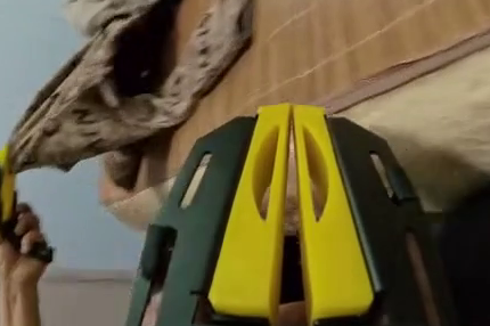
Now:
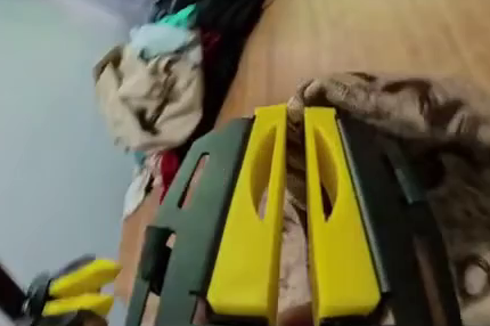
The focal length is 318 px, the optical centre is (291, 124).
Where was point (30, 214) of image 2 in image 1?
[8, 137]
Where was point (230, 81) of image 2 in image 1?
out of view
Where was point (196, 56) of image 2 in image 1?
out of view
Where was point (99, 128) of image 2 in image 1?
[73, 36]
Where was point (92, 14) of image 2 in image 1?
out of view
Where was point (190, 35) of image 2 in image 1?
out of view
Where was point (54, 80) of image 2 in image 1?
out of view
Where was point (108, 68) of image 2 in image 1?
out of view
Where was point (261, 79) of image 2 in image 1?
out of view
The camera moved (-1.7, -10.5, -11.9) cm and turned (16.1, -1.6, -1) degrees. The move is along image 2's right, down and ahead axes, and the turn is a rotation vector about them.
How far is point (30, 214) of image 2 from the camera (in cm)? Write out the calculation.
Match in image 1: (8, 137)
Lens distortion: too large to triangulate
Estimated depth ≈ 146.3 cm
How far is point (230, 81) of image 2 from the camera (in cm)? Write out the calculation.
Match in image 1: out of view, so can't triangulate
Estimated depth ≈ 87.5 cm
